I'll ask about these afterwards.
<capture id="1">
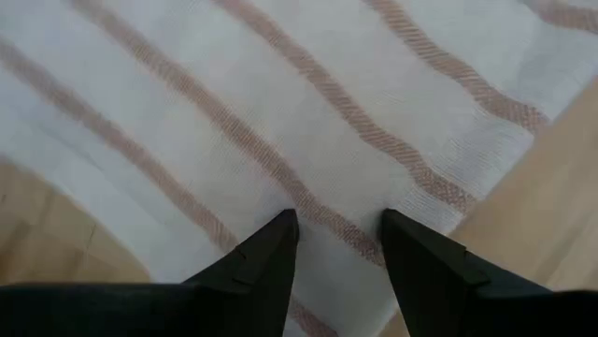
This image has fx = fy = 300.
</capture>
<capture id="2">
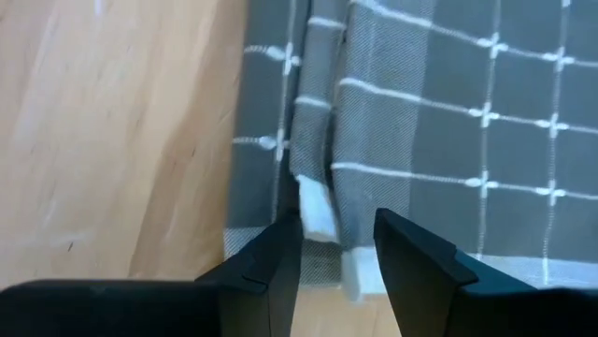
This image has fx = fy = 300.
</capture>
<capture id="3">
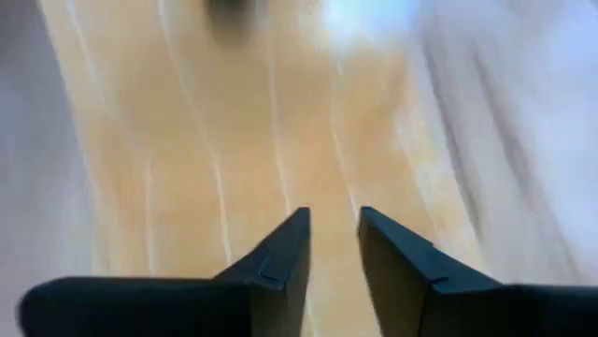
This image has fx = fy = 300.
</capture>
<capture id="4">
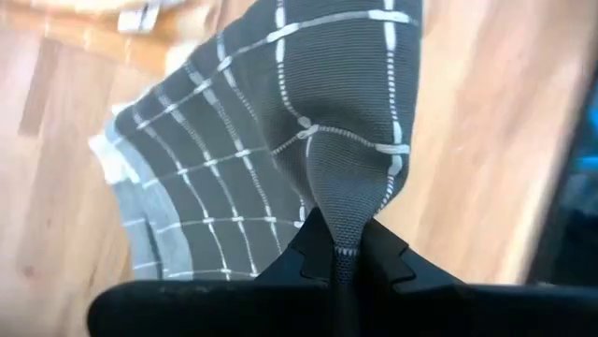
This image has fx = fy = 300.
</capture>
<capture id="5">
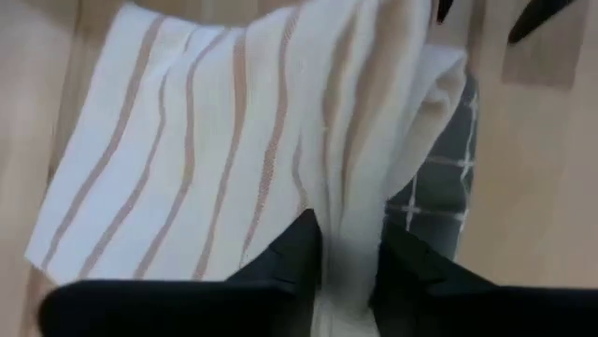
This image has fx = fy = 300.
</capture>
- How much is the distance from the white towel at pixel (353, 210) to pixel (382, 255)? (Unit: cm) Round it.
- 2 centimeters
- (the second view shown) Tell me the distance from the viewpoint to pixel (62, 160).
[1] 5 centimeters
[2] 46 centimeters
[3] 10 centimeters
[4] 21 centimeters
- [3]
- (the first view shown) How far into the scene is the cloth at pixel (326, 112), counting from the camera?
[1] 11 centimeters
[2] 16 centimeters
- [1]
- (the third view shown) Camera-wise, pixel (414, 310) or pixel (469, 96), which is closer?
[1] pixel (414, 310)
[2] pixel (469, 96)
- [1]
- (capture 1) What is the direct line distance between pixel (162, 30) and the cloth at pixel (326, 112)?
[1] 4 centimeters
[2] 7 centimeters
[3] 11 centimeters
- [2]
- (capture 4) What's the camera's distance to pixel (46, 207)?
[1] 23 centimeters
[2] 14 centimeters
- [1]
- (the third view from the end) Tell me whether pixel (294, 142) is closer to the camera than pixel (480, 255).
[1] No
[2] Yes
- [1]
